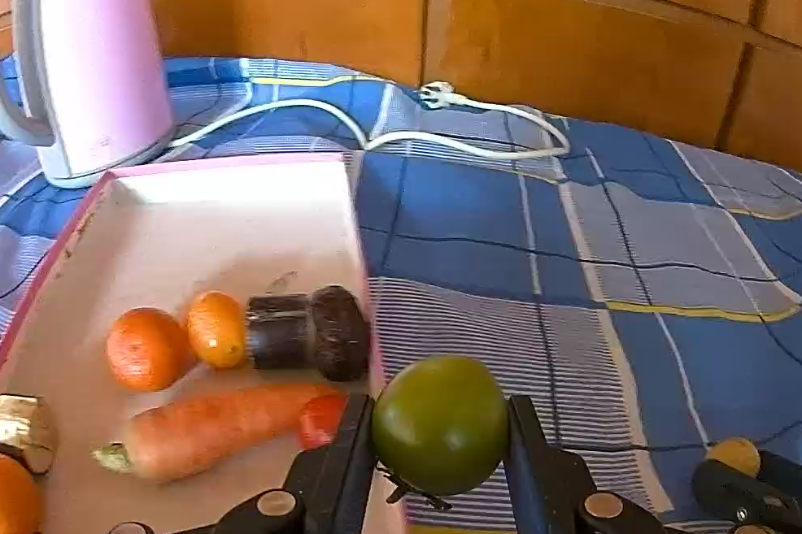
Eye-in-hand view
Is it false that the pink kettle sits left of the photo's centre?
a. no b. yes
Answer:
a.
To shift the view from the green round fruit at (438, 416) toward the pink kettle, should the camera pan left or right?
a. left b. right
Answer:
a.
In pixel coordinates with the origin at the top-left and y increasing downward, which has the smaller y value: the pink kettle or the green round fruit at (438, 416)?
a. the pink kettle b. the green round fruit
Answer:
a.
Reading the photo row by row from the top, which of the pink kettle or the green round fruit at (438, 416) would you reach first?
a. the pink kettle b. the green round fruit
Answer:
a.
